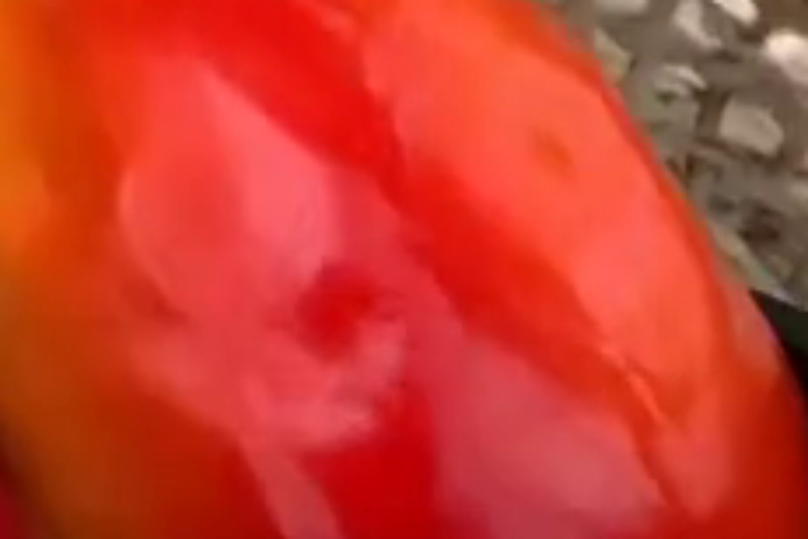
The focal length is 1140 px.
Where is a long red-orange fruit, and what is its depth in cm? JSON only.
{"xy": [379, 386], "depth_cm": 7.4}
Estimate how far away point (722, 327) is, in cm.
8.1
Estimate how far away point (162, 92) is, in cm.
8.0
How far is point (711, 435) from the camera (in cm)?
7.6
